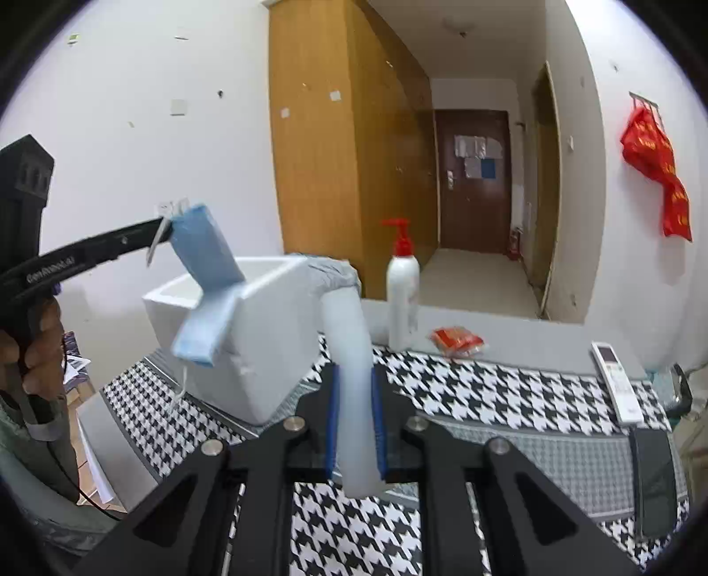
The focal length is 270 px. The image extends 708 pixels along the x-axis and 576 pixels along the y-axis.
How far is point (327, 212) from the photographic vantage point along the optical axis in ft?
5.009

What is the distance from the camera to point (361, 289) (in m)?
1.639

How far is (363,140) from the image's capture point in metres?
1.353

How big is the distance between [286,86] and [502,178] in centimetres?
295.0

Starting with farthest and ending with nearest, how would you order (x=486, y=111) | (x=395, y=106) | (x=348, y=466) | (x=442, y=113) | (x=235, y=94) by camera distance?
(x=442, y=113), (x=486, y=111), (x=395, y=106), (x=235, y=94), (x=348, y=466)

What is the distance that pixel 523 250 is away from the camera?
288.0 cm

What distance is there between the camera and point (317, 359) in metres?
0.411

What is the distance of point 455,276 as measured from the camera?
2.726m

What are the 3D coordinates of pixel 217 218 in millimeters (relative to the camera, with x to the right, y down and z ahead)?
(-723, -442, 1263)

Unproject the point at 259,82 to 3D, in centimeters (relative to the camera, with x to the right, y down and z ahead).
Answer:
(-60.0, -139.1, 122.7)

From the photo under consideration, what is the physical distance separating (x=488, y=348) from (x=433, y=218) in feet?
10.797

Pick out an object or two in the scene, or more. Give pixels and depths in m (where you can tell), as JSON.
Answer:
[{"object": "foam box", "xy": [248, 336], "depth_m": 0.263}, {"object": "pale roll", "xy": [349, 354], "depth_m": 0.123}, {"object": "mask", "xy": [205, 283]}]

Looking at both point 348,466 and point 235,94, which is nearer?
point 348,466

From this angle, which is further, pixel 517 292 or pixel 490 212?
pixel 490 212

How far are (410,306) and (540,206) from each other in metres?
2.536

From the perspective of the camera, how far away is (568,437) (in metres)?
0.215

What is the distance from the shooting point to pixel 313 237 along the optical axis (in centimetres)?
164.3

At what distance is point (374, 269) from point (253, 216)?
82.0 cm
